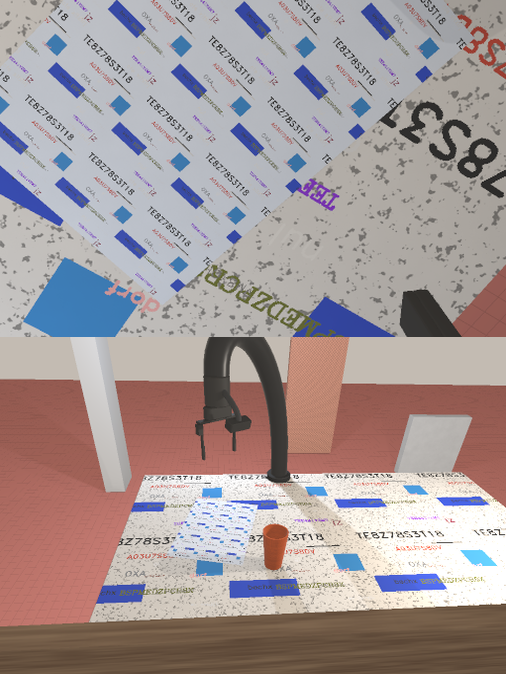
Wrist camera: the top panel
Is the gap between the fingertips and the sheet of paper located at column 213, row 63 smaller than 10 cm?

No

